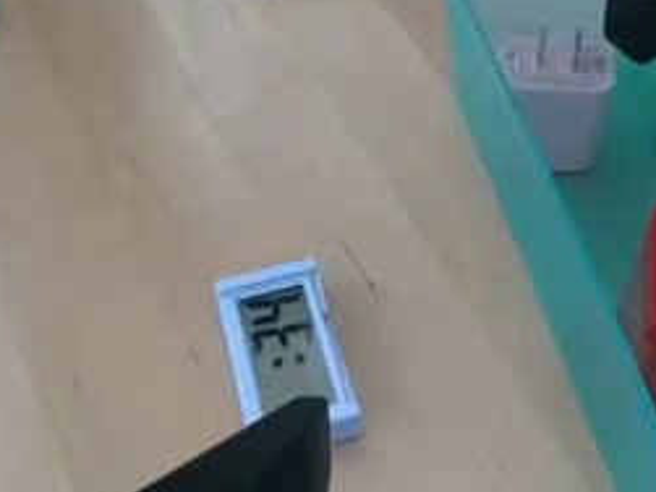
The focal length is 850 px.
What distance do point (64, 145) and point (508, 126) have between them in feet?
0.598

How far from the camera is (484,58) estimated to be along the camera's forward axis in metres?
0.291

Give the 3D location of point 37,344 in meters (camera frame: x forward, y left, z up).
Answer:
(0.306, 0.096, -0.034)

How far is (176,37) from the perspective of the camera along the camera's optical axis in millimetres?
398

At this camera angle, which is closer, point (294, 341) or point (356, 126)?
point (294, 341)

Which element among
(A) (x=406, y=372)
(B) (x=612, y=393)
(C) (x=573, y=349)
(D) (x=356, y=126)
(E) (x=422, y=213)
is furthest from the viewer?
(D) (x=356, y=126)

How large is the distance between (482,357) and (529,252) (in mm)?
42

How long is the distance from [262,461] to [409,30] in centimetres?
33.1

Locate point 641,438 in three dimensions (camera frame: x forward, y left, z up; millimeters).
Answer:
(212, -83, -51)

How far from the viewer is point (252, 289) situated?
29.4 centimetres

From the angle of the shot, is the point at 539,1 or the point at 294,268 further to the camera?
the point at 539,1

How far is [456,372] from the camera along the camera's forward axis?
28.3cm

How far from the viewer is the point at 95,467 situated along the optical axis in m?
0.276

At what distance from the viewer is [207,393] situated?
0.288 metres

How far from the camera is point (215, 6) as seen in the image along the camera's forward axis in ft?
1.342

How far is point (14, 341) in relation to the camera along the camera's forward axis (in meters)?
0.308

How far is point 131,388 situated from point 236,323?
0.041m

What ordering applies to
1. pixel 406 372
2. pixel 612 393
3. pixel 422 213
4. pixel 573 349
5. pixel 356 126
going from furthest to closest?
pixel 356 126, pixel 422 213, pixel 406 372, pixel 573 349, pixel 612 393

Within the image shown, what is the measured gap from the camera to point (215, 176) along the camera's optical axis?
346 mm

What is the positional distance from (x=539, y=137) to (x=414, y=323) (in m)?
0.086

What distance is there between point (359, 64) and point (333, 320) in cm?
13.2

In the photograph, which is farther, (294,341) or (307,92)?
(307,92)

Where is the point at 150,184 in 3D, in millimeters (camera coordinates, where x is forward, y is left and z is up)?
(346, 67, 23)
